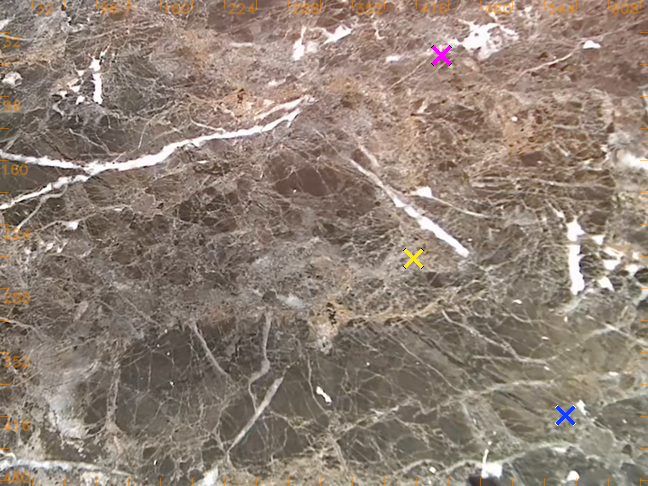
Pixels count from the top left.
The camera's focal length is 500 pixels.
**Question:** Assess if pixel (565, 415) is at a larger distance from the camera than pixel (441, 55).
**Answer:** nope

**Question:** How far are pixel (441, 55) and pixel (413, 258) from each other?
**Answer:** 5.3 inches

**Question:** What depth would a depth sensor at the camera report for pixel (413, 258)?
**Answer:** 11.7 inches

